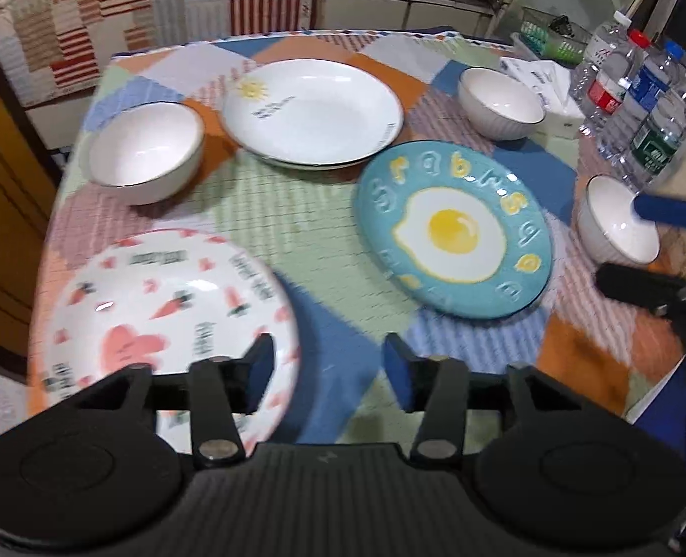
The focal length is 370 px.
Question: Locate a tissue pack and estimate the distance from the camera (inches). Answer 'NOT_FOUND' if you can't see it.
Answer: <545, 87>, 17 in

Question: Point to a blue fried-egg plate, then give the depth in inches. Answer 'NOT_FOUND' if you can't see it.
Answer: <453, 231>, 13 in

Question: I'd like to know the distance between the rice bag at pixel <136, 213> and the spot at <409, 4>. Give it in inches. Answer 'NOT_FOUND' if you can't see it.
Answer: NOT_FOUND

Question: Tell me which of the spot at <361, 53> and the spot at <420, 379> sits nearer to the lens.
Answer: spot at <420, 379>

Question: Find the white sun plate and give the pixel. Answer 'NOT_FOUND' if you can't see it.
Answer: <313, 112>

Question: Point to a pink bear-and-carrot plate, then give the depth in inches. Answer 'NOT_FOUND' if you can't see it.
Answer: <161, 311>, 11 in

